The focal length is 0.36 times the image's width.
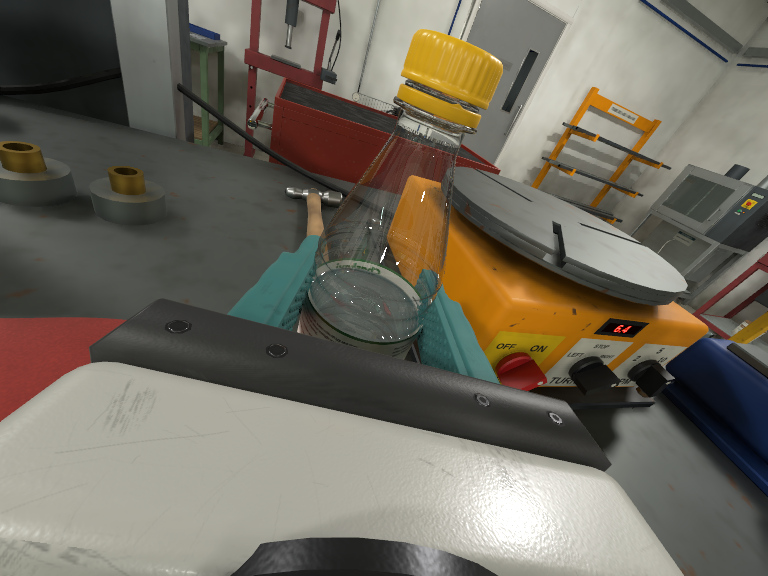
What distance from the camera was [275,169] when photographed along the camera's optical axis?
2.132 ft

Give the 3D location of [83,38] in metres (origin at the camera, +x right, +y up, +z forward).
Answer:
(-0.590, 0.490, 0.587)

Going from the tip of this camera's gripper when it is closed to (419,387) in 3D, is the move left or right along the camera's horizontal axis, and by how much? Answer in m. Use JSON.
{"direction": "right", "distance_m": 0.017}

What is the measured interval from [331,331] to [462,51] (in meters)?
0.107

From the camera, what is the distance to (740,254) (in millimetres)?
3323

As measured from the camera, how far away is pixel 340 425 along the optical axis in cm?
5.4

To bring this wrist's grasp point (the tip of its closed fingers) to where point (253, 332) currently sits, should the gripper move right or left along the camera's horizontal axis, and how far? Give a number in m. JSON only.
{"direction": "left", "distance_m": 0.022}

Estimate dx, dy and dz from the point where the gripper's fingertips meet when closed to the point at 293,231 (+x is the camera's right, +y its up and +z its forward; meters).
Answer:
(-0.134, 0.078, 0.286)

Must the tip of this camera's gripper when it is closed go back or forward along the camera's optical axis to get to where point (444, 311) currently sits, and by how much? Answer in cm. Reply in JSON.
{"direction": "back", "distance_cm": 4.7}

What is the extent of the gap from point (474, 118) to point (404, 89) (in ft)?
0.080

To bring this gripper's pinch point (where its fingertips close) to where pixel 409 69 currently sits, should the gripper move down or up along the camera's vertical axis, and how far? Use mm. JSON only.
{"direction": "up", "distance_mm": 58}

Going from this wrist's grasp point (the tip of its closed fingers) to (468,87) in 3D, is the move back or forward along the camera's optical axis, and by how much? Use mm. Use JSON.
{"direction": "back", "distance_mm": 96}

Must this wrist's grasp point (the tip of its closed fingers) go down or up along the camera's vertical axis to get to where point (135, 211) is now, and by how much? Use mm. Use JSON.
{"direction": "up", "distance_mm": 80}

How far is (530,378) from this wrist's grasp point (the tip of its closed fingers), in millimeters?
187

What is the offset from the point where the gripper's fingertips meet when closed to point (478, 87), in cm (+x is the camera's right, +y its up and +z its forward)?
(3.7, 5.0, -9.5)

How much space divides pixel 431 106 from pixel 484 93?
1.7cm

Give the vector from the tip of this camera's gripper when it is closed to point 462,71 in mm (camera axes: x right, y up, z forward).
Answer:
(31, 52, -98)

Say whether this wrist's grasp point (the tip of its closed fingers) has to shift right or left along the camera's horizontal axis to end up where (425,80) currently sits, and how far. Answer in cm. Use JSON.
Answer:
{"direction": "right", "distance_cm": 2.1}

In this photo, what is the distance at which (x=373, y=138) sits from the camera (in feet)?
2.659

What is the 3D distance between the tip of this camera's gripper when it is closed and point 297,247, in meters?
0.284
